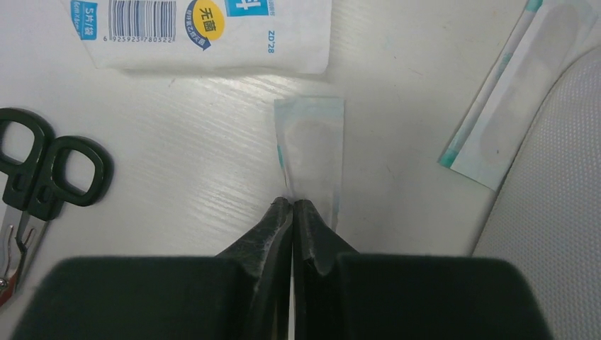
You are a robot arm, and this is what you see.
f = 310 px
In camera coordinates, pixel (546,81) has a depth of 14.0 cm.
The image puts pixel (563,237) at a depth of 10.9 cm.
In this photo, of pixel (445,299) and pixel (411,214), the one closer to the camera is pixel (445,299).
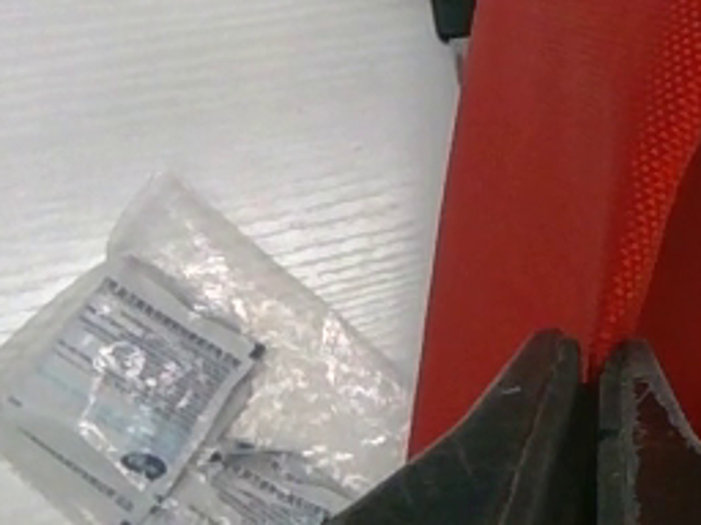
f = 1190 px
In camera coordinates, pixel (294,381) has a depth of 33.9 cm.
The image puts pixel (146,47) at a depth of 35.4 cm.
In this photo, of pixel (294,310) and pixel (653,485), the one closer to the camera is pixel (653,485).
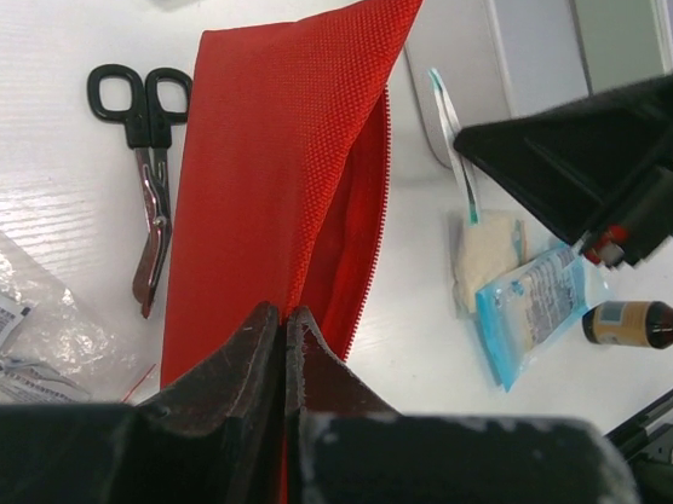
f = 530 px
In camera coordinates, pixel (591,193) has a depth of 23.7 cm.
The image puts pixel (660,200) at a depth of 21.2 cm.
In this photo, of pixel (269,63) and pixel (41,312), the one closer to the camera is pixel (269,63).
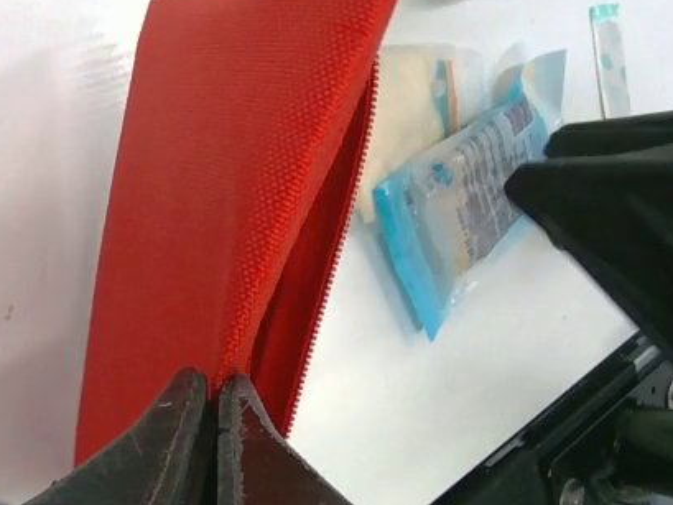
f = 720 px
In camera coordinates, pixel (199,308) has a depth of 14.8 cm.
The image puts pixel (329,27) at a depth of 13.9 cm.
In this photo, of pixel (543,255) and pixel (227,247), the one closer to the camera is pixel (227,247).
